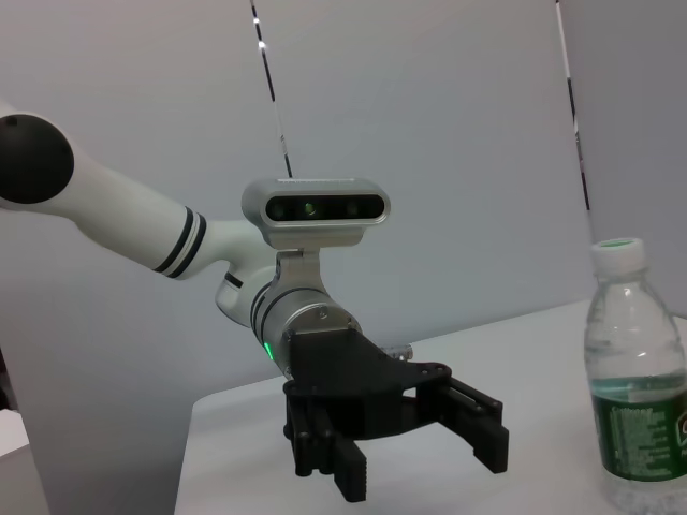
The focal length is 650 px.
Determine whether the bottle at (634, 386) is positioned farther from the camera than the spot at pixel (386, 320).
nope
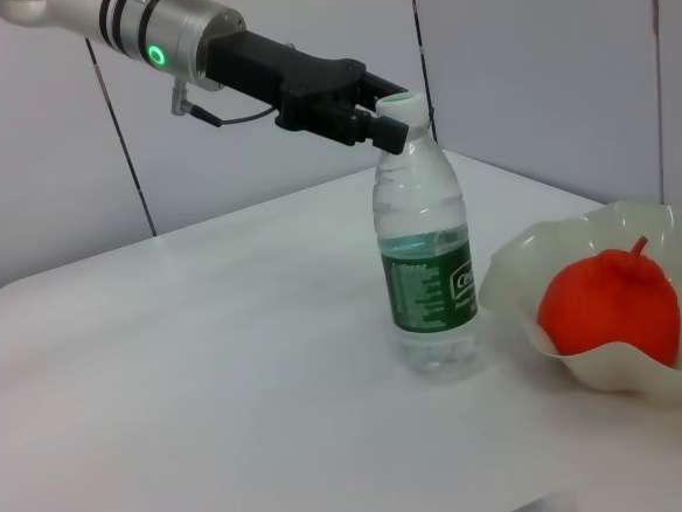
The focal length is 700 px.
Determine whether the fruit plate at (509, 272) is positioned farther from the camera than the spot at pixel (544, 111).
nope
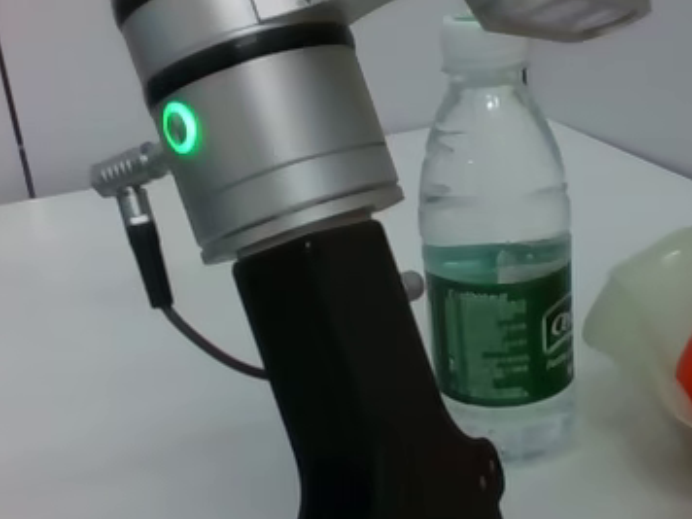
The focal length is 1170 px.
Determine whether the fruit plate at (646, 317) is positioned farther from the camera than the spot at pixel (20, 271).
nope
